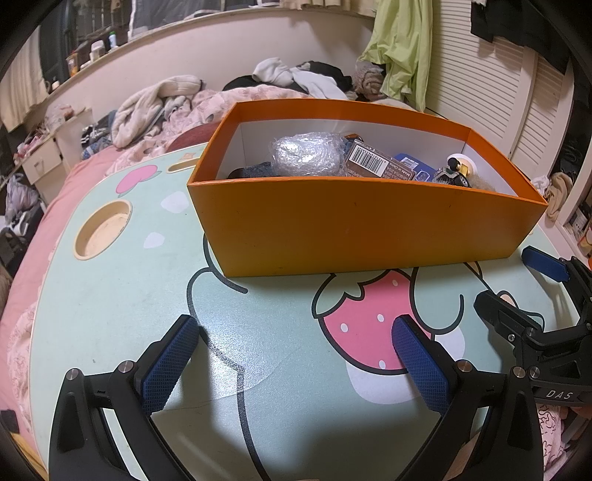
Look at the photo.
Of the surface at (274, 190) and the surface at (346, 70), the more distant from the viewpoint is the surface at (346, 70).
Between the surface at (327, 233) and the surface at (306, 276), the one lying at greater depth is the surface at (306, 276).
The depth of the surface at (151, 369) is 6.0 cm.
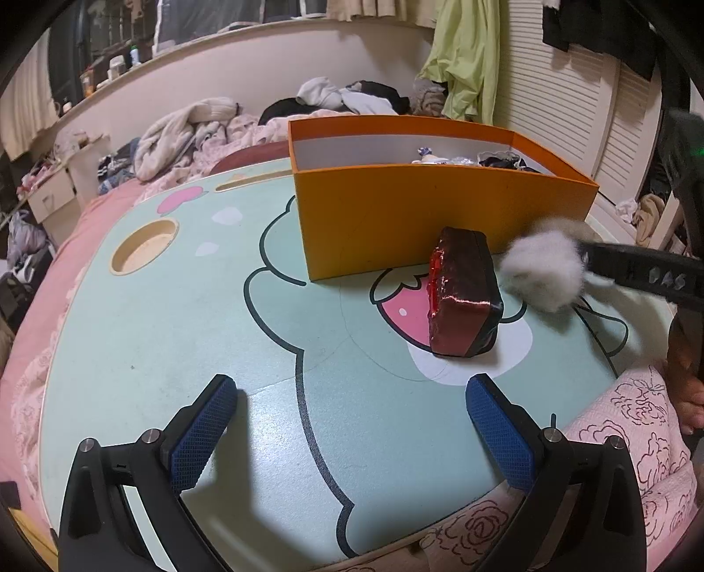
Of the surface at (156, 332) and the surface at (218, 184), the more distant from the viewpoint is the surface at (218, 184).
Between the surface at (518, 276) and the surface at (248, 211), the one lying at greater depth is the surface at (248, 211).
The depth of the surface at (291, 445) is 9.7 cm.
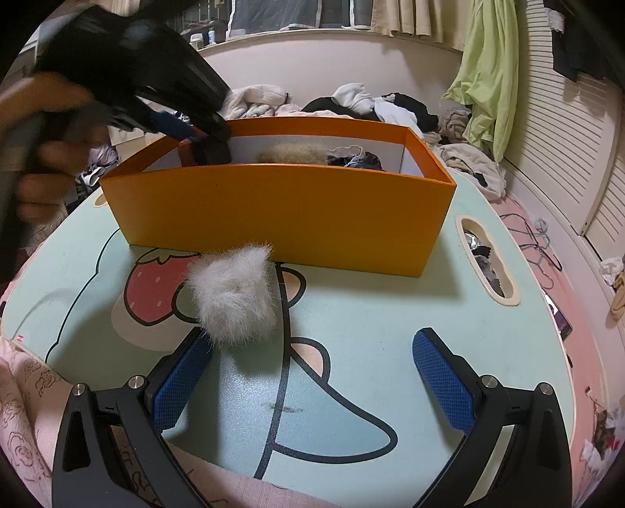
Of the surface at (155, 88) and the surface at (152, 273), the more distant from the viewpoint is the surface at (152, 273).
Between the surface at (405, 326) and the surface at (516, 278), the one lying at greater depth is the surface at (516, 278).
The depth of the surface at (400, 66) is 91.5 cm.
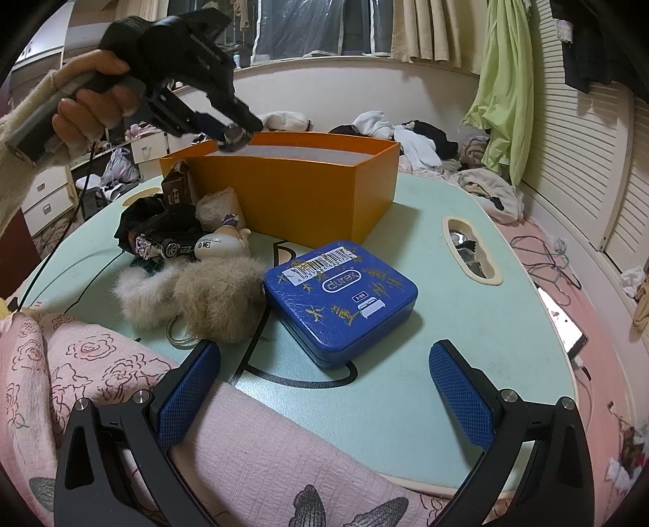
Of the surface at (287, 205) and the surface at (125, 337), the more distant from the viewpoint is the surface at (287, 205).
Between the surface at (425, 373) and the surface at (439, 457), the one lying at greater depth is the surface at (425, 373).
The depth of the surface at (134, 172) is 127.2 cm.
